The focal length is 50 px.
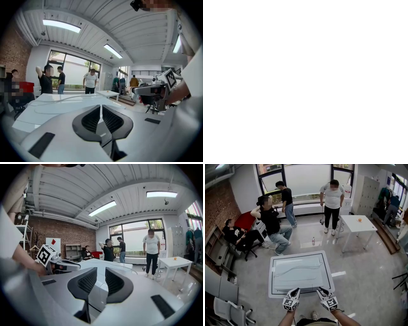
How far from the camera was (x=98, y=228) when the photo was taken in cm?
392.1

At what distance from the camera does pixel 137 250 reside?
2607 millimetres

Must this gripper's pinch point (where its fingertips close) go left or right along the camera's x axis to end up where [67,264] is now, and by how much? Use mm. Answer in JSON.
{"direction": "left", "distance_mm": 134}

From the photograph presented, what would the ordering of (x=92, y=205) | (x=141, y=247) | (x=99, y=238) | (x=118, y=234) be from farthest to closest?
1. (x=99, y=238)
2. (x=118, y=234)
3. (x=141, y=247)
4. (x=92, y=205)

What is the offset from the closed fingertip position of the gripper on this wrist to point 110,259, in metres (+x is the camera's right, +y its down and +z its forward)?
(0.331, 0.488, 1.490)

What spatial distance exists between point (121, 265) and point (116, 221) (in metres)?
3.262

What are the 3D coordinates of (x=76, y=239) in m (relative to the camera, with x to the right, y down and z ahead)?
(-1.493, -0.282, 2.676)

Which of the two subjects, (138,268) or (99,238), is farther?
(99,238)

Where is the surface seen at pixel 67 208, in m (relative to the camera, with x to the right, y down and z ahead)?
(-1.573, -1.669, 1.642)

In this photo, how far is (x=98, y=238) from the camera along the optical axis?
3925 millimetres

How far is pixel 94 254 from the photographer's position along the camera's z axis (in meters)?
3.111

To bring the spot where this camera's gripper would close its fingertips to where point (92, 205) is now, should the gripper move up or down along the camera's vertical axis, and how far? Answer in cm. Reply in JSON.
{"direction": "up", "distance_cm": 156.1}

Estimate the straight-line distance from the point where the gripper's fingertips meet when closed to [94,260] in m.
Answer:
0.458

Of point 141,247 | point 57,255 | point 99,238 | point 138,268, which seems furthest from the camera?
point 99,238

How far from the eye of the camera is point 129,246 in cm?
284.8

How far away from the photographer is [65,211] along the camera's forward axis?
1824 millimetres

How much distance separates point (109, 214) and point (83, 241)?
231.9 centimetres

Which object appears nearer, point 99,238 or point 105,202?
point 105,202

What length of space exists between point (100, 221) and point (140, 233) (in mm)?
2875

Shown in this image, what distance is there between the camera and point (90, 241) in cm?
355.5

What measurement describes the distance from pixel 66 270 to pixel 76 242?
287.8 centimetres

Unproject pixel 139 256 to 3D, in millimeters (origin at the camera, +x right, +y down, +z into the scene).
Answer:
(2374, 766, 2528)

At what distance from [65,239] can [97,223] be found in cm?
257.5

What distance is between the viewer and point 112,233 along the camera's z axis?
352.5 cm

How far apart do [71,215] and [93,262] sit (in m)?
3.066

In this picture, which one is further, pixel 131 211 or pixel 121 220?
pixel 121 220

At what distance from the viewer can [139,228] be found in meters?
2.470
